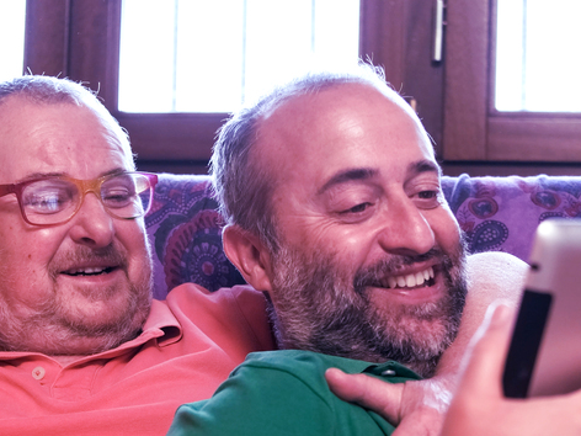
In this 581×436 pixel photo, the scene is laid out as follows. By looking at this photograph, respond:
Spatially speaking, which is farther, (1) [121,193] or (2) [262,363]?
(1) [121,193]

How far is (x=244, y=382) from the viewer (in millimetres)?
912

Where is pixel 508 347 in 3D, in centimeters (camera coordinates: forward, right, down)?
(57, 17, 10)

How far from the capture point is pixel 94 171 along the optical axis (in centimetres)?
143

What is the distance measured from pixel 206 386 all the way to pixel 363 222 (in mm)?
404

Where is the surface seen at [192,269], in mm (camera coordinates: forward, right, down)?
(1664, -221, 116)

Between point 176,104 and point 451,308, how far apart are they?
4.51 ft

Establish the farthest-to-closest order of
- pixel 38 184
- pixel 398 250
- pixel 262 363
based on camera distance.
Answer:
pixel 38 184
pixel 398 250
pixel 262 363

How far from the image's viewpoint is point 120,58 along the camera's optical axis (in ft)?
7.41

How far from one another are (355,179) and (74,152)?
561mm

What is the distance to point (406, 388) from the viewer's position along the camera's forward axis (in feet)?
3.15

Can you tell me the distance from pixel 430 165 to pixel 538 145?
0.97 meters

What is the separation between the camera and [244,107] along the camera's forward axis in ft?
4.80

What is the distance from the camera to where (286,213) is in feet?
4.19

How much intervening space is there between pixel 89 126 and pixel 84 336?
1.35 feet

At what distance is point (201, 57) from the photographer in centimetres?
233

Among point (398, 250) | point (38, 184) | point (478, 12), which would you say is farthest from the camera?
point (478, 12)

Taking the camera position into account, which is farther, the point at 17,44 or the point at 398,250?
the point at 17,44

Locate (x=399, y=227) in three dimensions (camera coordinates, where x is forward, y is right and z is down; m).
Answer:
(1.17, 0.18, 0.01)

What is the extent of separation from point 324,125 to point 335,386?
0.50m

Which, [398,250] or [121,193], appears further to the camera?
[121,193]

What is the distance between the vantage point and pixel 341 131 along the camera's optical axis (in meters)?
1.24

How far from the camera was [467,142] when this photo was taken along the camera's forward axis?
83.0 inches
